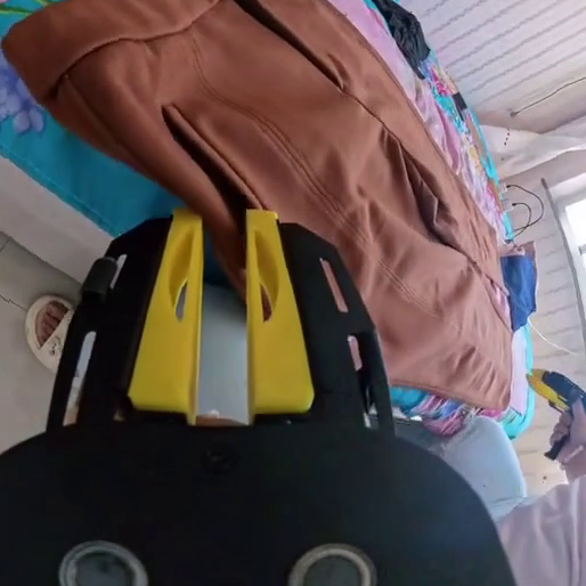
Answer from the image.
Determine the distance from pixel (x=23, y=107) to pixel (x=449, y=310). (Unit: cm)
Approximately 53.5 cm.
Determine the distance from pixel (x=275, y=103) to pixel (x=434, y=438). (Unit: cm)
Approximately 81.4 cm.
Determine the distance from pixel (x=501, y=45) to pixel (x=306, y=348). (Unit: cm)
Approximately 260.0 cm.
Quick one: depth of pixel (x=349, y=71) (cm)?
Around 31.0 cm.
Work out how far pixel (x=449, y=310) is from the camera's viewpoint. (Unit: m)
Looks like 0.451 m.
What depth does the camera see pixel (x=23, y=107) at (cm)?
About 13.9 cm from the camera.
